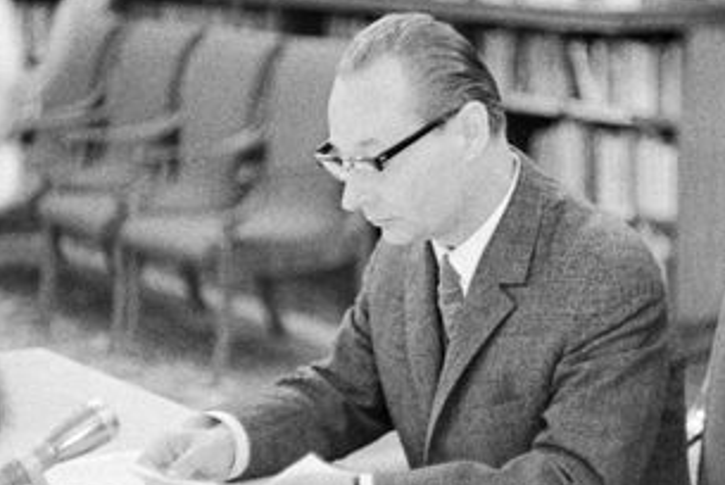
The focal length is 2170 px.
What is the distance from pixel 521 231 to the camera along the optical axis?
7.79ft

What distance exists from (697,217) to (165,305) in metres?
2.17

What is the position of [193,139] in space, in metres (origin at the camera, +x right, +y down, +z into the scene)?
(-0.56, -0.35, 7.27)

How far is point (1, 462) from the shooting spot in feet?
8.40

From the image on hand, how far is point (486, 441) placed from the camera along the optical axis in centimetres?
236

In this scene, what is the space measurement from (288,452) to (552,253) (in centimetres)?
39

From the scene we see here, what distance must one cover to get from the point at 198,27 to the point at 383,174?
5.56m

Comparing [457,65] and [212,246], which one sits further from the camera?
[212,246]

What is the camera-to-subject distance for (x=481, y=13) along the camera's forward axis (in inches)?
274

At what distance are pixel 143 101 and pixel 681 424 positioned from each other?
551 centimetres

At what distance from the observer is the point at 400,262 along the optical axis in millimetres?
2526

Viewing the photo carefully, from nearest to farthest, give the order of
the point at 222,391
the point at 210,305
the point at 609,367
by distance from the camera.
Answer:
1. the point at 609,367
2. the point at 222,391
3. the point at 210,305

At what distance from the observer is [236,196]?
691cm

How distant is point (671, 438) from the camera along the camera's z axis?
2.38 metres

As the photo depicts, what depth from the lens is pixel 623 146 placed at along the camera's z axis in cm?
685

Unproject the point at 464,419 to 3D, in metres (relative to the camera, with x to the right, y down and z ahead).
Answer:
(0.11, 0.19, 2.38)

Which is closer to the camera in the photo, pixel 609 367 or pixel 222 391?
pixel 609 367

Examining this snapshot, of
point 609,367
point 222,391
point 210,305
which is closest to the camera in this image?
point 609,367

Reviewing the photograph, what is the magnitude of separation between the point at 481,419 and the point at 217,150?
453cm

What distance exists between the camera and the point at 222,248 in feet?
21.0

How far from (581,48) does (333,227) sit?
3.49 feet

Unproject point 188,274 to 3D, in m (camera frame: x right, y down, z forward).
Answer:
(-0.62, 0.11, 7.77)

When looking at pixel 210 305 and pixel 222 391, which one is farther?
pixel 210 305
